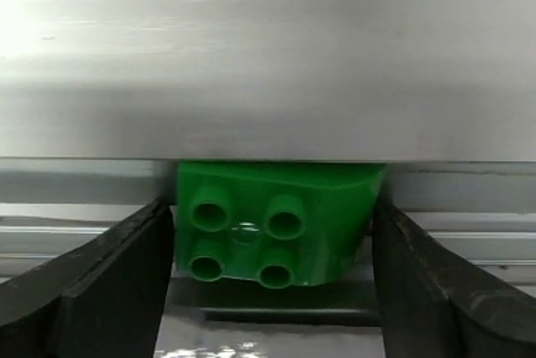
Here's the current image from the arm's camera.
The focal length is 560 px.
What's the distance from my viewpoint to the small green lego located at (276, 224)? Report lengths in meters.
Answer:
~0.121 m
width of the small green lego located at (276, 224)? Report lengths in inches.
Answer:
~1.7 in
